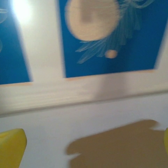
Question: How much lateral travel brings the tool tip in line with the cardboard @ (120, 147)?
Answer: right by 8.6 cm

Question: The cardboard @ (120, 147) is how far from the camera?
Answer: 43.8 cm

